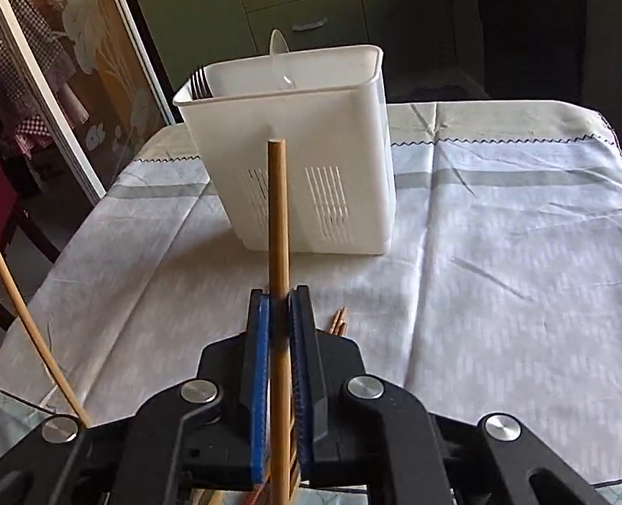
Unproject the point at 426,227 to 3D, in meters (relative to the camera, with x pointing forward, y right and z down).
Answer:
(0.372, 0.099, -0.020)

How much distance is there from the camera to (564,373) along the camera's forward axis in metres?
0.257

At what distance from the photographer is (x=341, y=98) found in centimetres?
25.3

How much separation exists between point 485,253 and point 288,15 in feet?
5.143

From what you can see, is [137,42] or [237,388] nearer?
[237,388]

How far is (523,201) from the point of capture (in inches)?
14.49

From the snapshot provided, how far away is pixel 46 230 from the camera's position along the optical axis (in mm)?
1744

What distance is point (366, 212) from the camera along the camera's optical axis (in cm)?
32.7

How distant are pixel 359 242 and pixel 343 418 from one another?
0.912 ft

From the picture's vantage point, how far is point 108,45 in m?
1.210

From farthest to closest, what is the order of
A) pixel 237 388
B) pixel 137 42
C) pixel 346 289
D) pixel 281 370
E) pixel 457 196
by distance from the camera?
1. pixel 137 42
2. pixel 457 196
3. pixel 346 289
4. pixel 281 370
5. pixel 237 388

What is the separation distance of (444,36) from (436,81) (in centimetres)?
21.3

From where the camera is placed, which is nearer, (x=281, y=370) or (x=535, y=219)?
(x=281, y=370)

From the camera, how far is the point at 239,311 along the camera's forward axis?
1.160 feet

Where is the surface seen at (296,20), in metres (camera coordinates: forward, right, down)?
(1.595, -0.045, -0.920)

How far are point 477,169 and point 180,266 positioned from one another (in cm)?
30.0

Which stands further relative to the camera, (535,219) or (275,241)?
(535,219)

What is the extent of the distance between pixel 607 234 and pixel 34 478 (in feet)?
1.308

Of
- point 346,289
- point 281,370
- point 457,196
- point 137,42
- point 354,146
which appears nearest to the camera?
point 281,370

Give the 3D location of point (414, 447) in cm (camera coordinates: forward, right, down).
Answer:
(6.9, 1.8, 3.4)

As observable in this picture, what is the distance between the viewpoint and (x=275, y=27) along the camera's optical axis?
5.275 feet

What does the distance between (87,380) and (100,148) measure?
3.036 feet

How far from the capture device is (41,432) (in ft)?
0.209
